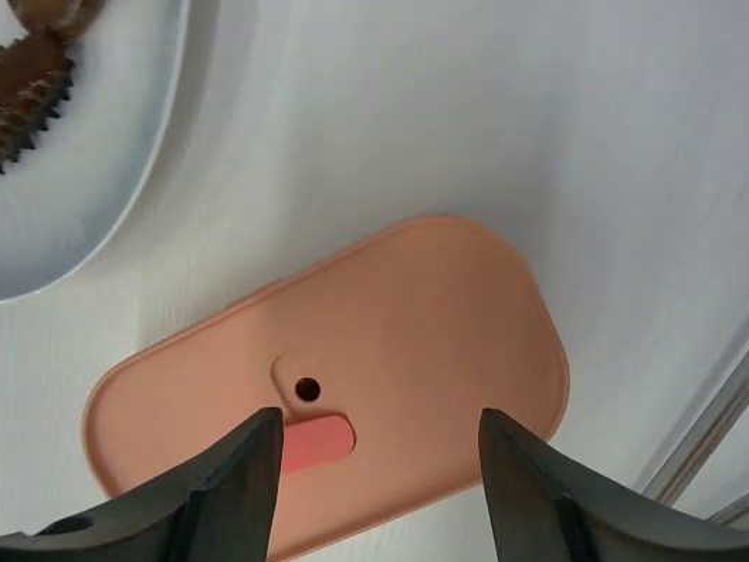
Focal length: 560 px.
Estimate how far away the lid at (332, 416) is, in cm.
21.9
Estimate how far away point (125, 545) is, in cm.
6.1
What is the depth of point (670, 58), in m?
0.219
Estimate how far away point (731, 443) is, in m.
0.256
